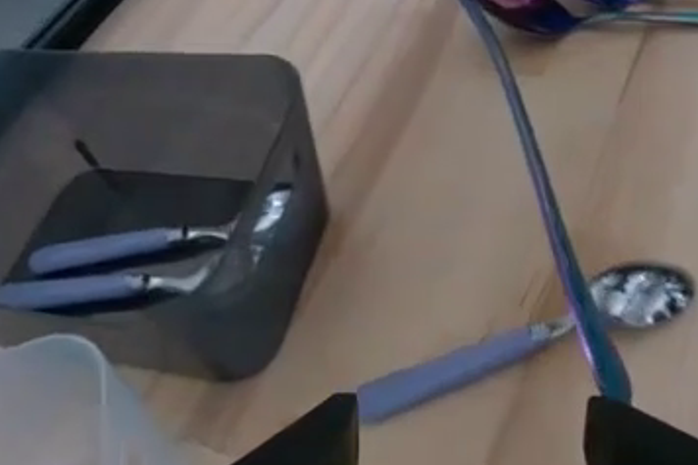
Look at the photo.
After a horizontal flip (left swapped with right), which half of the image would the lavender handle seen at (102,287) be in, right or left?
Right.

Tapping the lavender handle on its right edge sends it which way, away from the centre or toward the centre of the image?
Away from the centre.

